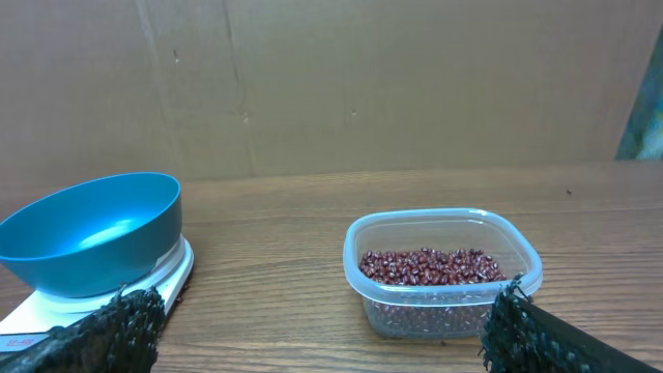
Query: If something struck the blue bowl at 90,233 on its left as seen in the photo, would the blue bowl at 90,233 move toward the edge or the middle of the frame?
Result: the middle
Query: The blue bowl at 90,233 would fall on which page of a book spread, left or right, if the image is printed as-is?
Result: left
